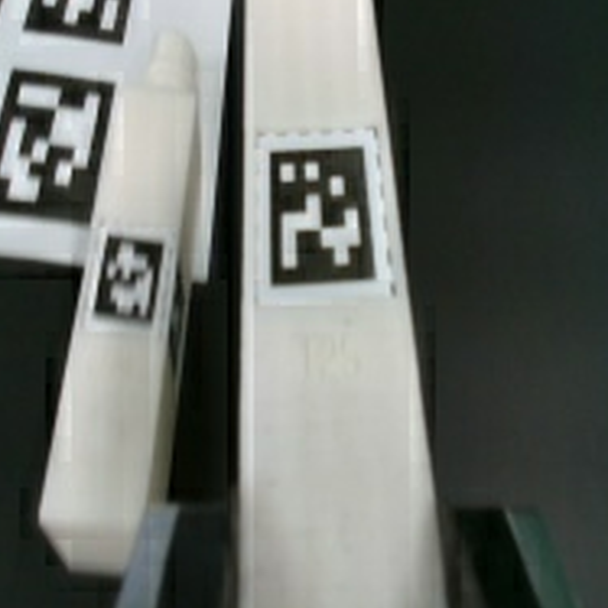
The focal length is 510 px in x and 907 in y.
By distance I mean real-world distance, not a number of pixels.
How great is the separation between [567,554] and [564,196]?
0.326 feet

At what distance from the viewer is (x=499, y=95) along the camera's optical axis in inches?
10.23

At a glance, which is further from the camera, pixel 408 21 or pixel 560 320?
pixel 408 21

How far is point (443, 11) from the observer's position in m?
0.275

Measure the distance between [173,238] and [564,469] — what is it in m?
0.158

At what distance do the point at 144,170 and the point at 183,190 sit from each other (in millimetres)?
15

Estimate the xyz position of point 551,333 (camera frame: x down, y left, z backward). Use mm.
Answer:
(7, -106, -220)

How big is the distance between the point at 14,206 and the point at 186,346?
85 millimetres

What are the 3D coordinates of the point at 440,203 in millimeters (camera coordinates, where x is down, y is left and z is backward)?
(-26, -63, -236)

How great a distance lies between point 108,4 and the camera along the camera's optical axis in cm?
25.8

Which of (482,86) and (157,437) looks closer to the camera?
(157,437)

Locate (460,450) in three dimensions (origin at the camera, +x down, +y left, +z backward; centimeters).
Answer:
(3.2, -6.1, -20.1)

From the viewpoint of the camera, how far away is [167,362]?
17.5cm

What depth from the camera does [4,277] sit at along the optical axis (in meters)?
0.210

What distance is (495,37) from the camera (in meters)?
0.272

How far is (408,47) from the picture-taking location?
265 millimetres

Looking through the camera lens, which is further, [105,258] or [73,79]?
[73,79]

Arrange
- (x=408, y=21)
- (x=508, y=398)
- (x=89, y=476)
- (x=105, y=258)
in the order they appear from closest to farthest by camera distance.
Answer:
(x=89, y=476), (x=105, y=258), (x=508, y=398), (x=408, y=21)

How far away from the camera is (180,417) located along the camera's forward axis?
0.644ft

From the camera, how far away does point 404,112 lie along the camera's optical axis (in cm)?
25.2

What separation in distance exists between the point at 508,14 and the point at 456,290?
0.368ft

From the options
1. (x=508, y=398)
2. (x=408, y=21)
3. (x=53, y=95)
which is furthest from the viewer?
(x=408, y=21)

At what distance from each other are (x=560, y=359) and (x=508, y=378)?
2.5 centimetres
